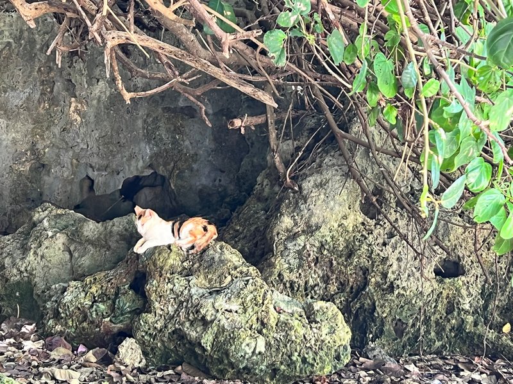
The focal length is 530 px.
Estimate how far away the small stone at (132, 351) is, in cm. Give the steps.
Edge pixels: (130, 337), (130, 369)
True span ≈ 17.1 cm
Apparent span = 369 − 337 = 32 px
Depth = focal length × true span / apparent span = 530 × 17.1 / 32 = 283.2 cm
